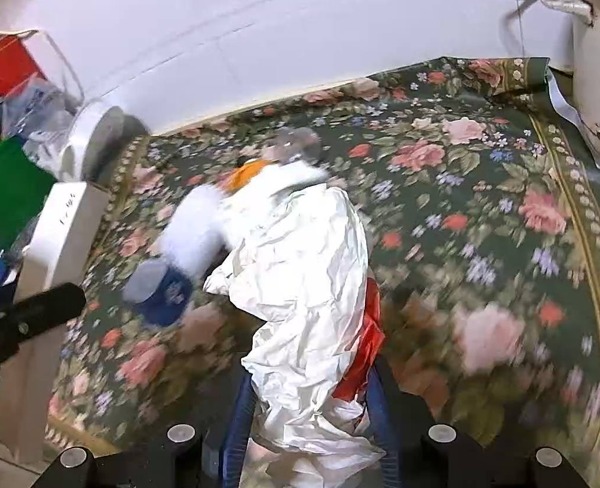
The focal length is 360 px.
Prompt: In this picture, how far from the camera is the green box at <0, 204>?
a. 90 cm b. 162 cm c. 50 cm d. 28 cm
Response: c.

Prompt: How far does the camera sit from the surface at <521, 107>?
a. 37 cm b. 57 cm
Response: a.

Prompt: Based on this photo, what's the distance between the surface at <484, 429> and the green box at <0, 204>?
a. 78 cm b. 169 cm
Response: a.

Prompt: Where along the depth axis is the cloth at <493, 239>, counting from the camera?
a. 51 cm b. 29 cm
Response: b.

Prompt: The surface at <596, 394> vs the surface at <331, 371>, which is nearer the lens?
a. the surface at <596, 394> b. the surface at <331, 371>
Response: b.

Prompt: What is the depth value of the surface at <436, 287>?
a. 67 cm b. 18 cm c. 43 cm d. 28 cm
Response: d.

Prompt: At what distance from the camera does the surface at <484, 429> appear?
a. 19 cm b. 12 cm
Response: a.

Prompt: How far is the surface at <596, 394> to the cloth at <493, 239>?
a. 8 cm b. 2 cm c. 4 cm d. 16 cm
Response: d.

